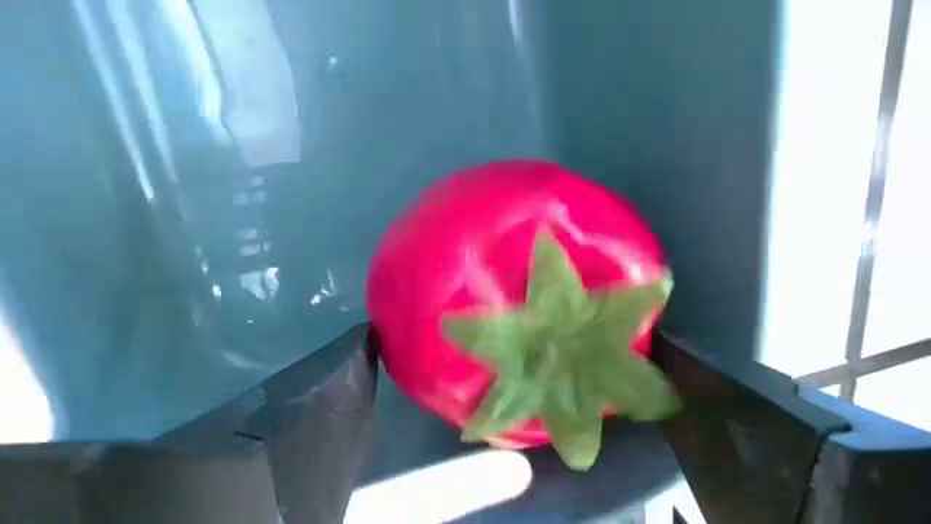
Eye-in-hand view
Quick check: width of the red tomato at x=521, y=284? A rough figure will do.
About 2 in
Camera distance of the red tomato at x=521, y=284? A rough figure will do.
About 4 in
